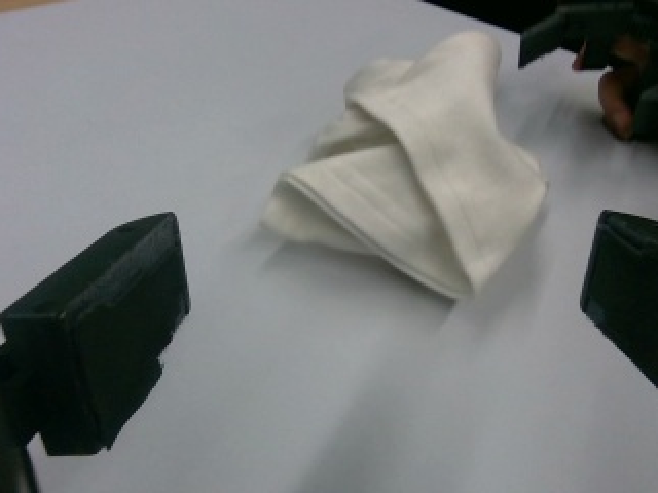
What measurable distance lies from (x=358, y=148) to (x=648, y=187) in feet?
0.815

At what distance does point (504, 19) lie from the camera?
2.000 ft

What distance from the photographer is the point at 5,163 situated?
0.235 m

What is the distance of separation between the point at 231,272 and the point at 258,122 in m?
0.132

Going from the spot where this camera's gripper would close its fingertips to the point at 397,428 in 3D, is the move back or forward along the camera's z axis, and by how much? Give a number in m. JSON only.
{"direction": "forward", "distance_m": 0.053}

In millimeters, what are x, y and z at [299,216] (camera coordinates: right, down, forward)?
(-13, -13, 199)

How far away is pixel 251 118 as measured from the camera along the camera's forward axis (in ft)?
0.985

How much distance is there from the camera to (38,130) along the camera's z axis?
0.845 feet

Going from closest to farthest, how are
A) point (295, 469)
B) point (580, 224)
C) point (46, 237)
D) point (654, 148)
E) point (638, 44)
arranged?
1. point (295, 469)
2. point (46, 237)
3. point (580, 224)
4. point (638, 44)
5. point (654, 148)

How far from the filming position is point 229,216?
0.757 ft

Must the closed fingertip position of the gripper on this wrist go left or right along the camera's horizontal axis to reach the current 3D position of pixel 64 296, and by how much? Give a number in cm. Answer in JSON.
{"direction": "left", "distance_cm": 5.3}

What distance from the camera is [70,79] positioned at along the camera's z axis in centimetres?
30.1

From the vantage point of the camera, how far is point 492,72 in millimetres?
200

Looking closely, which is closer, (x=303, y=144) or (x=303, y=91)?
(x=303, y=144)

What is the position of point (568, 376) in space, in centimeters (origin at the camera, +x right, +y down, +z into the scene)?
(10.5, 5.7, 19.0)

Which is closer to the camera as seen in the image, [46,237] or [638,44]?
[46,237]

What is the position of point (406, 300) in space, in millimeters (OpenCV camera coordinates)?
(36, 25, 208)

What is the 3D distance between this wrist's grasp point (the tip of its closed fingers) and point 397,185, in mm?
78

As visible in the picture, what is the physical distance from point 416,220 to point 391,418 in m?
0.078

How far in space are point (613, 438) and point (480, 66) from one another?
0.541ft

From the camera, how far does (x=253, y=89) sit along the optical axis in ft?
1.078

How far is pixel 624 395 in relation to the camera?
187 millimetres

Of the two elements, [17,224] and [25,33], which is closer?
[17,224]

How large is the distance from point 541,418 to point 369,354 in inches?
2.89

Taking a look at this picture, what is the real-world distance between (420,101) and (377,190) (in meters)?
0.042

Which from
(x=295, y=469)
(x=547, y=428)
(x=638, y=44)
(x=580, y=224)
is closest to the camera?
(x=295, y=469)

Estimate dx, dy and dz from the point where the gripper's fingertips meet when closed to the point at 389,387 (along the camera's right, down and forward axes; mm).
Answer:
(8, 54, 64)
